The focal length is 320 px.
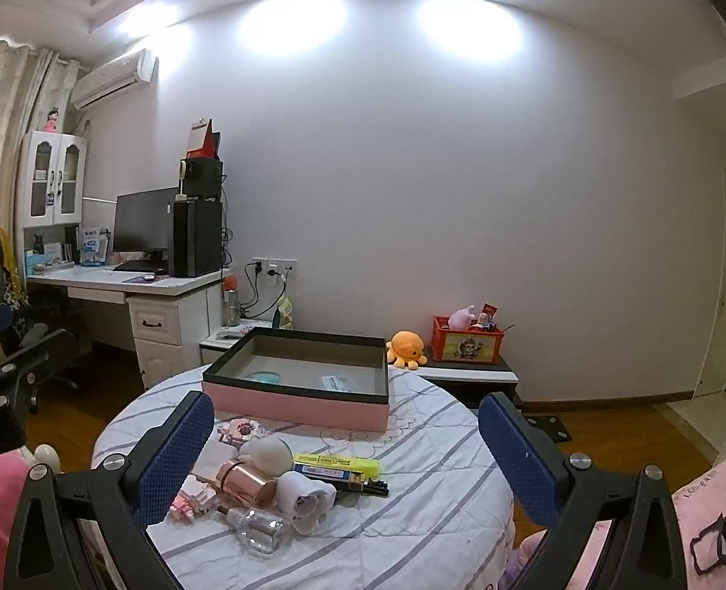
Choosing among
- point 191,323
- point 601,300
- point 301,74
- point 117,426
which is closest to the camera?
point 117,426

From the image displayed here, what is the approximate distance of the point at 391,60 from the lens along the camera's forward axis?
4.485 feet

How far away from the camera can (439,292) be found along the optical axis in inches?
62.70

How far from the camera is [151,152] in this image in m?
1.544

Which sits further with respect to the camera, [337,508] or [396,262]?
[396,262]

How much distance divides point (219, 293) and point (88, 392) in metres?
1.137

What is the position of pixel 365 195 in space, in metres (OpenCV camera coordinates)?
(0.018, -0.494, 1.524)

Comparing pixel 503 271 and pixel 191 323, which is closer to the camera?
pixel 191 323

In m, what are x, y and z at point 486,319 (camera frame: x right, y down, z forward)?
(0.642, 0.121, 1.557)

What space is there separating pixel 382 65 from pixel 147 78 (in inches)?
62.60

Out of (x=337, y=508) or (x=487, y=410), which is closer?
(x=487, y=410)

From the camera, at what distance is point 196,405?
0.092 m

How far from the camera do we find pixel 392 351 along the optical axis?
138.9cm

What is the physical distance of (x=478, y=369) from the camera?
4.451ft

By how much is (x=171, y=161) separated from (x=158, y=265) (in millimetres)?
658

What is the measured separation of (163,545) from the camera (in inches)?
6.92

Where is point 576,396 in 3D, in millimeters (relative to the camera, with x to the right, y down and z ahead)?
(1410, 641, 1657)

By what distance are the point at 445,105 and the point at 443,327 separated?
3.793ft

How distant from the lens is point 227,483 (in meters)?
0.251

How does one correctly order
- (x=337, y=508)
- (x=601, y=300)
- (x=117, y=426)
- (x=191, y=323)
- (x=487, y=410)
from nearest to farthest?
1. (x=487, y=410)
2. (x=337, y=508)
3. (x=117, y=426)
4. (x=191, y=323)
5. (x=601, y=300)

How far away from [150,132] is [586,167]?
2.679 metres

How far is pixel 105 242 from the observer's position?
1651mm

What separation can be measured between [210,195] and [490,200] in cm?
140.6
